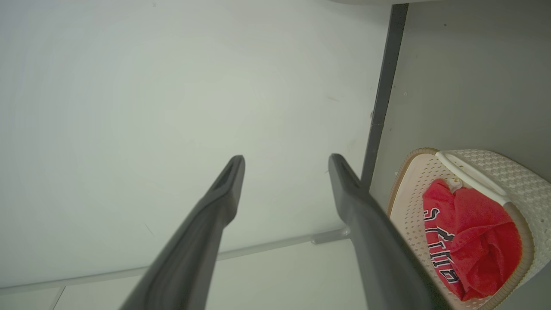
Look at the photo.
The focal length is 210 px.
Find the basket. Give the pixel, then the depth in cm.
(516,176), 27.1cm
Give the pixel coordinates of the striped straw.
I can't tell, because I don't see any striped straw.
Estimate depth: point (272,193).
approx. 75.3cm
